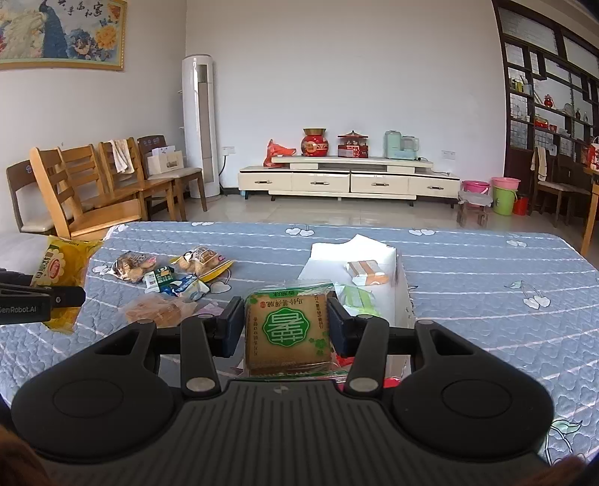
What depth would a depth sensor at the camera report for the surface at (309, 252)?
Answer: 0.57 m.
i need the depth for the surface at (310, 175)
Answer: 2.70 m.
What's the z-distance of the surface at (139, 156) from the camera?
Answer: 2.18 m.
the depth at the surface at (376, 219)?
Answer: 2.30 m.
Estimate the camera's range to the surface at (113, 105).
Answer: 1.92 m.
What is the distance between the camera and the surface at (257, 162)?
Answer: 3.05 m.
